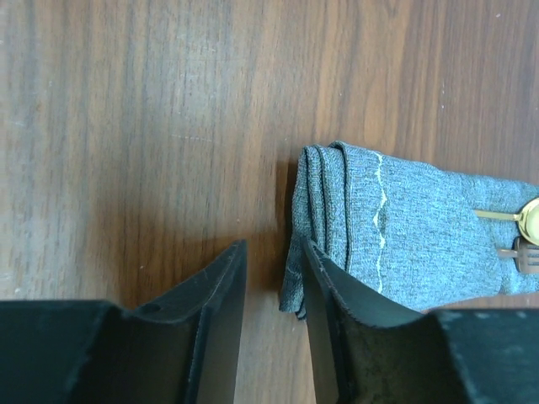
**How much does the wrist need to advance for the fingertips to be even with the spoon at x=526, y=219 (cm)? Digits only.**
5.9

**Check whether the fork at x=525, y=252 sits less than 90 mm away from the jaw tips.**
no

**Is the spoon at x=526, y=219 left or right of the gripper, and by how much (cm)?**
right: 17.7

